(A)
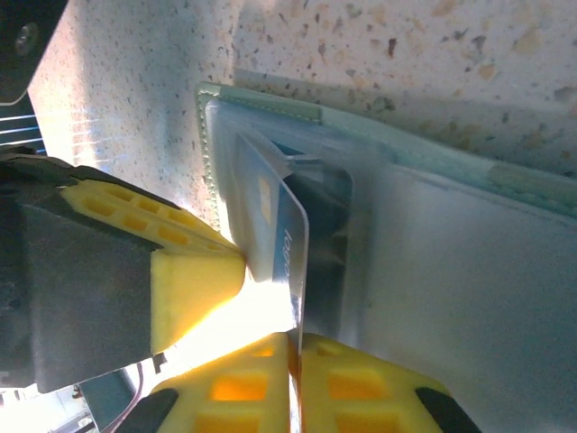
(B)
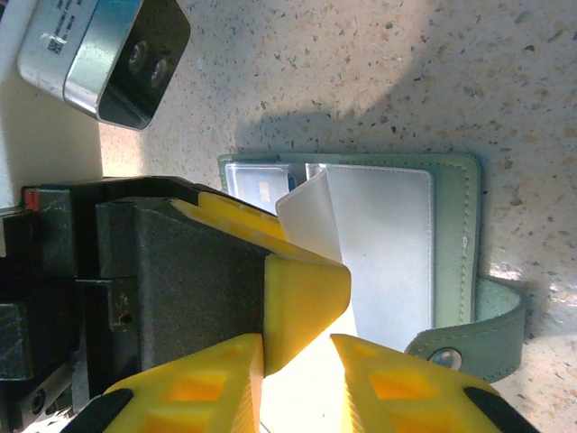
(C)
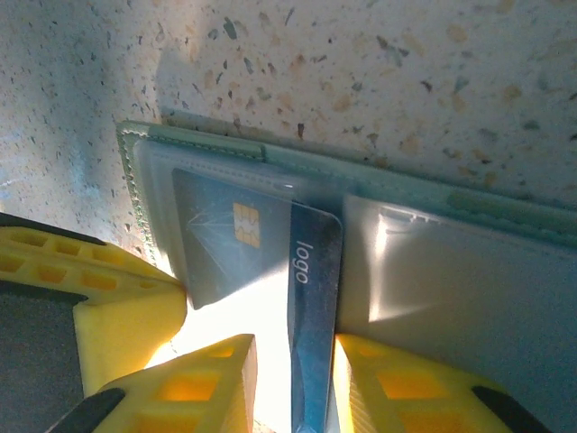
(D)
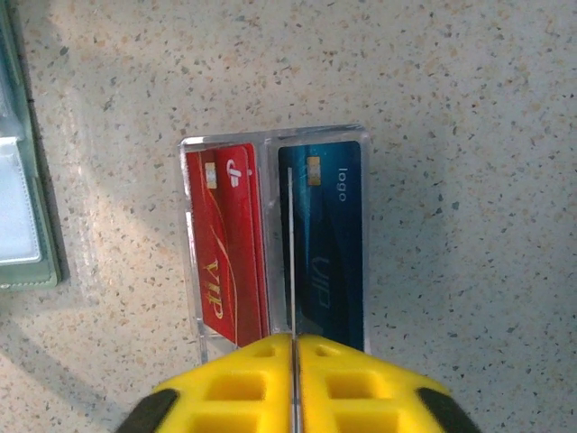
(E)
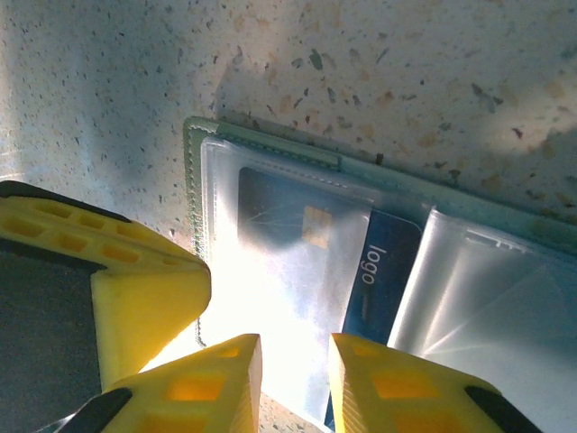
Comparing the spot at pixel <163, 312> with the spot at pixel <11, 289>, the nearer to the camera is the spot at pixel <11, 289>.
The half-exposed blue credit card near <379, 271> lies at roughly 3.5 inches from the camera.
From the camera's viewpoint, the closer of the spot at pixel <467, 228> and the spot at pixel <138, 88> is the spot at pixel <467, 228>.
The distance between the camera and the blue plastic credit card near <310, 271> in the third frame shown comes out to 3.3 inches.
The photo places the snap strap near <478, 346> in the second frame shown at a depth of 3.8 inches.
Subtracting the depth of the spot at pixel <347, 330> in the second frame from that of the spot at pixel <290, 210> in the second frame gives -2.0 inches.
